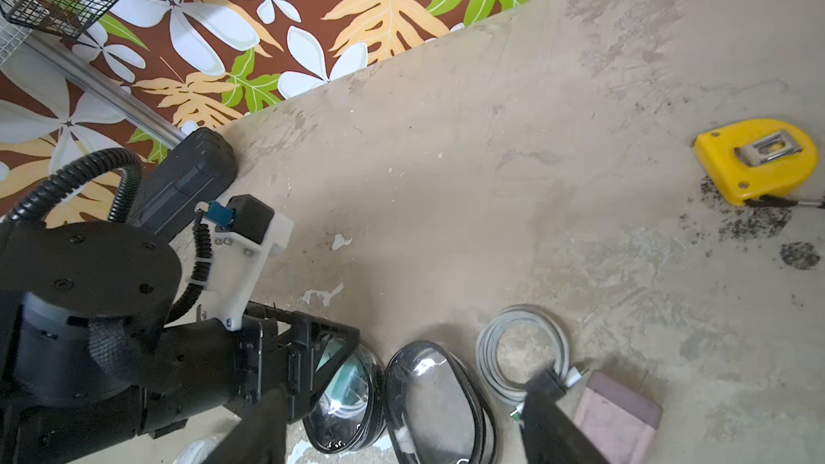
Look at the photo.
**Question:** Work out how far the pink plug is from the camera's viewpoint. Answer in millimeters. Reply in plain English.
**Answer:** Maybe 212 millimeters.

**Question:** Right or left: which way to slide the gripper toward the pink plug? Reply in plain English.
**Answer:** Right for the pink plug.

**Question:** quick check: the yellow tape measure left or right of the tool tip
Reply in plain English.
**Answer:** right

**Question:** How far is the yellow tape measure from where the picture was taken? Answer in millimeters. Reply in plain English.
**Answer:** The camera is 242 millimeters from the yellow tape measure.

